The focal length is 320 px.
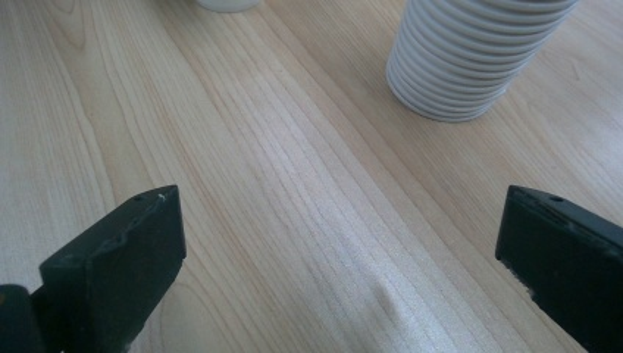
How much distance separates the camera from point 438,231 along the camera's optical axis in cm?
16.1

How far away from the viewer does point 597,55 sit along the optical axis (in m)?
0.232

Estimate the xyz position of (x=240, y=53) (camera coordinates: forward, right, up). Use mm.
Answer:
(212, -47, 82)

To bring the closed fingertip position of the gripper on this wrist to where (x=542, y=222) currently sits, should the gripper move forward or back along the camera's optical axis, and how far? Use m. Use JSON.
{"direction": "back", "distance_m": 0.038}

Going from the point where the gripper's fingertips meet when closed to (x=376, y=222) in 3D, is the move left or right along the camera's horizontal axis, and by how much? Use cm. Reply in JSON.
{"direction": "right", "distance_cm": 2.4}

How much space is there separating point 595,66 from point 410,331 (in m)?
0.233

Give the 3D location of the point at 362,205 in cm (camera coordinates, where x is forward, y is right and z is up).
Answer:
(16.6, 2.7, -1.5)

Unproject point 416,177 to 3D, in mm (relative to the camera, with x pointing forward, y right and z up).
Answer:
(175, 58, -1)

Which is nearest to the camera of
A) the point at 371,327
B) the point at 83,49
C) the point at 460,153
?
the point at 371,327

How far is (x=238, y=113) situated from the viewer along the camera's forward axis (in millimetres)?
189

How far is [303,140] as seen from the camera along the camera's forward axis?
0.598 ft

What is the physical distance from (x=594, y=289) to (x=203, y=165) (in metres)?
0.160

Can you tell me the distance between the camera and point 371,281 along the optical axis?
14.8 cm

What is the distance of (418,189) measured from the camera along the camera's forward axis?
172 mm

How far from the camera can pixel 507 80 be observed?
172 mm

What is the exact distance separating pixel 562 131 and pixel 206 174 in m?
0.214

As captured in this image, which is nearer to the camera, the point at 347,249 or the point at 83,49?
the point at 347,249

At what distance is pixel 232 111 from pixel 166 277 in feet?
0.422

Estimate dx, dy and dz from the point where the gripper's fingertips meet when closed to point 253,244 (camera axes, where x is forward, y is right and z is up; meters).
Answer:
(0.040, -0.036, -0.026)

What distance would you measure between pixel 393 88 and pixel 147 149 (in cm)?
14.9

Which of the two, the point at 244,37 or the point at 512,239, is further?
the point at 244,37

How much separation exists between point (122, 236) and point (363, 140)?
14.3 cm

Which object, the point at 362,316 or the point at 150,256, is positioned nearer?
the point at 150,256

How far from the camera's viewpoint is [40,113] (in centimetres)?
18.2

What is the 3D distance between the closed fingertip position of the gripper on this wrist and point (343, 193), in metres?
0.056

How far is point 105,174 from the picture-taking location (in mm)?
166

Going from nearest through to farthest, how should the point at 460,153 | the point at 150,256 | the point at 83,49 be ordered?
the point at 150,256, the point at 460,153, the point at 83,49
